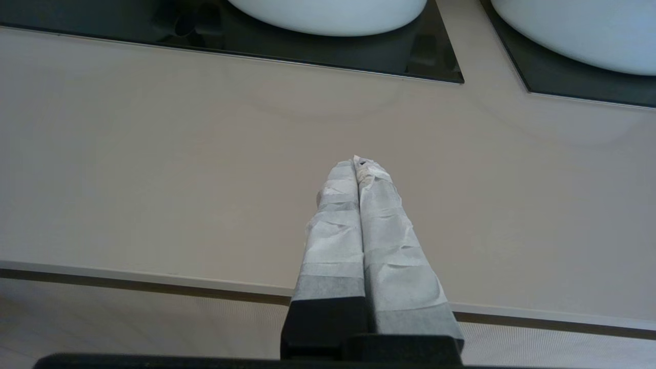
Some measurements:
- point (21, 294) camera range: 22.3 cm.
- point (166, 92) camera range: 34.3 cm.
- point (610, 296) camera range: 24.3 cm.
